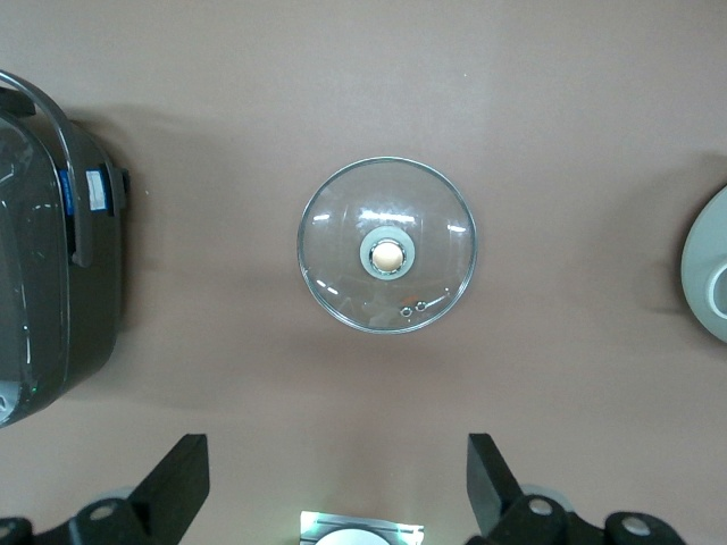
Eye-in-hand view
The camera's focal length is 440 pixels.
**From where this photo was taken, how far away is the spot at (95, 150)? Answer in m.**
0.508

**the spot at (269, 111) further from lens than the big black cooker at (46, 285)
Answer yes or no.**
yes

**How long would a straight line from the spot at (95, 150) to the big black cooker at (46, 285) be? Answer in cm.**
17.0

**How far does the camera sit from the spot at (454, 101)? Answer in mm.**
546

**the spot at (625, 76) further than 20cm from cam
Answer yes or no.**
yes

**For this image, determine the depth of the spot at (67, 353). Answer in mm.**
481

